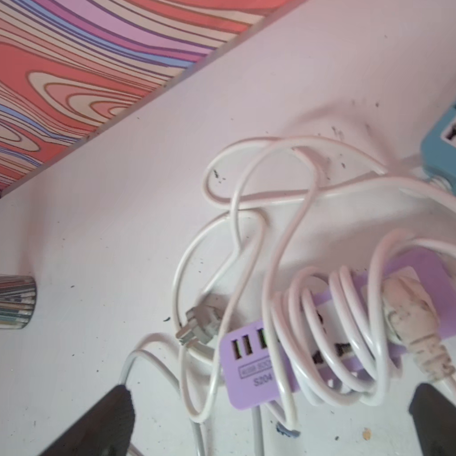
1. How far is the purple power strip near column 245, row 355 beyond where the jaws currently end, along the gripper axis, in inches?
~3.6 inches
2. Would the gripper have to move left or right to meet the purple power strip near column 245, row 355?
left
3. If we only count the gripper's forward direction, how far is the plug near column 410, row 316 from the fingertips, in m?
~0.054 meters
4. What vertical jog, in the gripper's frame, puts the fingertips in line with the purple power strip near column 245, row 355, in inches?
down by 3.2 inches
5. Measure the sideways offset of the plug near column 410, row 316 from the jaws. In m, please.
right by 0.069 meters
